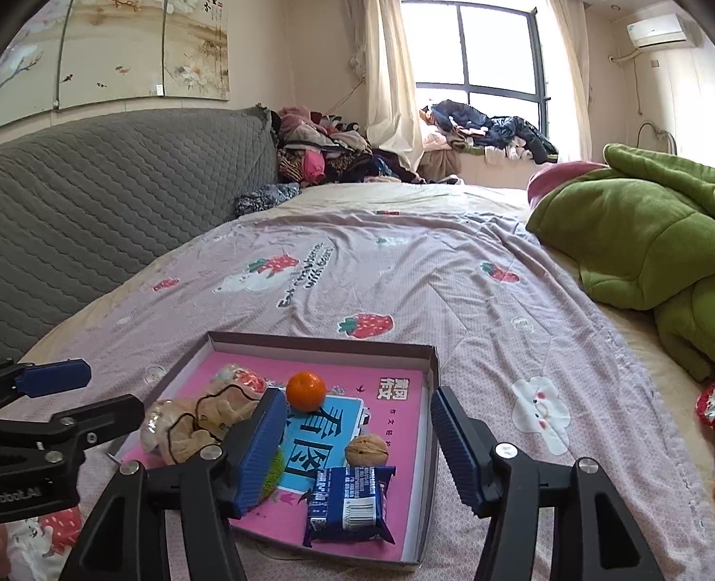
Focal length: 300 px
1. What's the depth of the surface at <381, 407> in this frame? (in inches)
10.7 in.
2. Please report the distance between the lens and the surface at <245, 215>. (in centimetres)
124.0 cm.
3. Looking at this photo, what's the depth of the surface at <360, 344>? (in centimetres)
32.4 cm.
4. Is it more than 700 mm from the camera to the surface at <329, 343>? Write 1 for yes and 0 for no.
0
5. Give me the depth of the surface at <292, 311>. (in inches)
17.5 in.
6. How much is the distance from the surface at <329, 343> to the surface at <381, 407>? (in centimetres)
9.9 cm.
